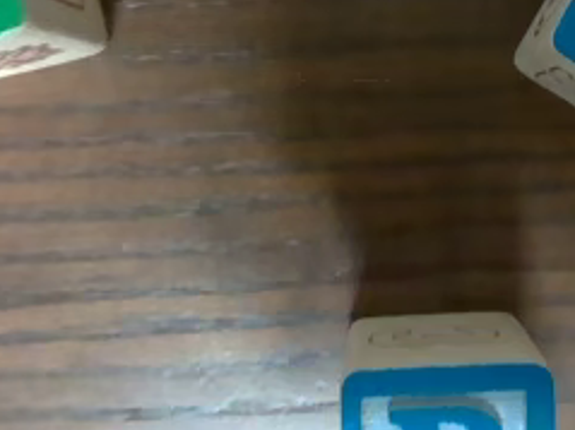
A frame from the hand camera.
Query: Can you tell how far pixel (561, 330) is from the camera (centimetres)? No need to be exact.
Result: Its depth is about 13cm.
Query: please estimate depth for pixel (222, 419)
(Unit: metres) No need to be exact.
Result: It's roughly 0.14m from the lens.
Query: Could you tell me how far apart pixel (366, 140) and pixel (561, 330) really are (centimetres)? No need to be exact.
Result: They're about 5cm apart.
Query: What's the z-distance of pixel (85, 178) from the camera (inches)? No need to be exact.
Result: It's about 5in away.
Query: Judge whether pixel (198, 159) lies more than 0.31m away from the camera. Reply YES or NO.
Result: NO.
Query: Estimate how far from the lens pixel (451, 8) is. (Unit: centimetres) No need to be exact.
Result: I'd say 13cm.
